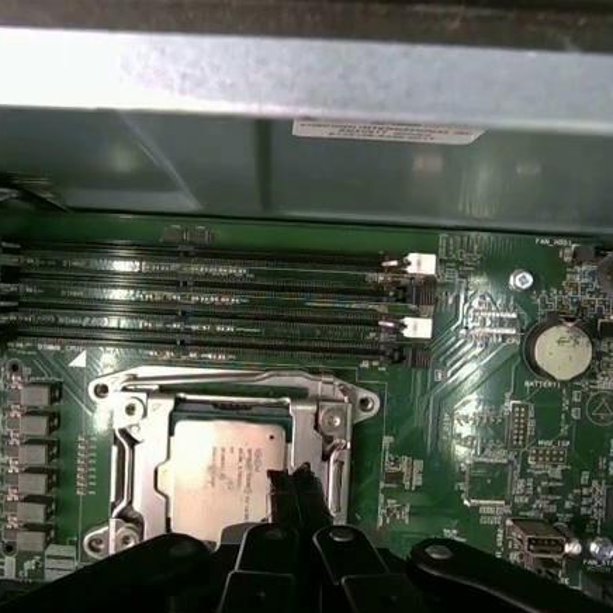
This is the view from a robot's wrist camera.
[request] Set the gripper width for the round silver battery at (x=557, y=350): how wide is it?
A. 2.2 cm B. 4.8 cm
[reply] A
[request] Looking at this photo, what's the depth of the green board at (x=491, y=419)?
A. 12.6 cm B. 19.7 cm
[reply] B
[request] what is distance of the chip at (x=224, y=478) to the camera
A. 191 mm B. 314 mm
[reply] A
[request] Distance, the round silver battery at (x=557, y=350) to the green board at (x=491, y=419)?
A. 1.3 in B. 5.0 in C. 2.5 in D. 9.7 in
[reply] A
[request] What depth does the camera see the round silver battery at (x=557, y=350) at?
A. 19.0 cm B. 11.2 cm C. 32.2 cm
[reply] A
